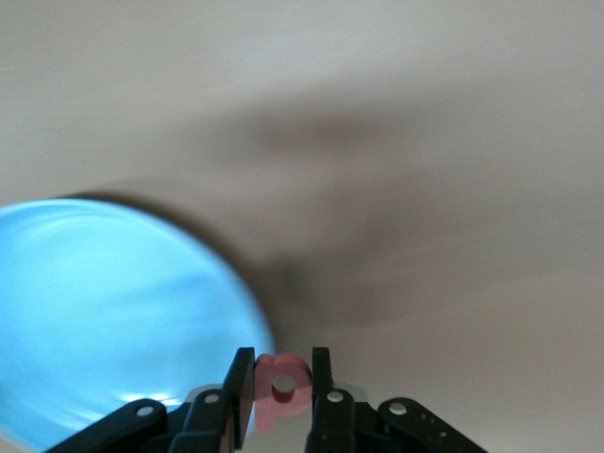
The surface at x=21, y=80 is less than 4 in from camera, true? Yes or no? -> No.
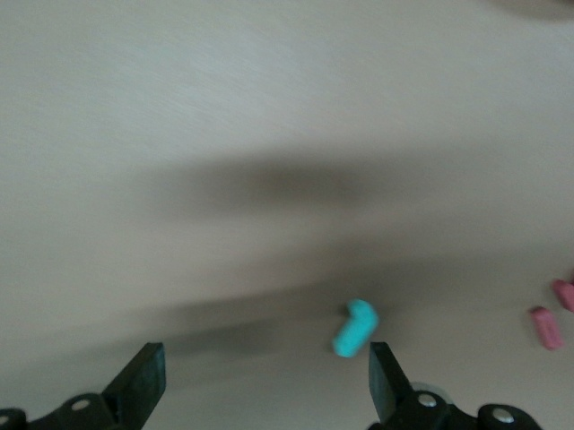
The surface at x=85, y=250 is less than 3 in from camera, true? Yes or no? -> No.
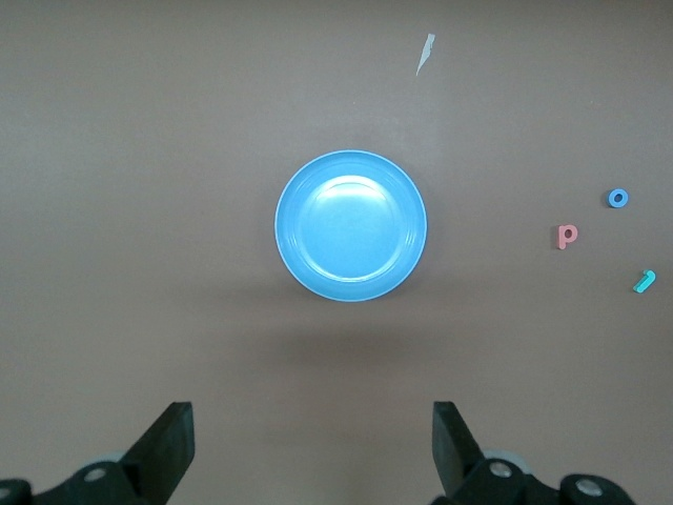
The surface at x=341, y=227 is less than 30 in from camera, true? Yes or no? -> Yes.
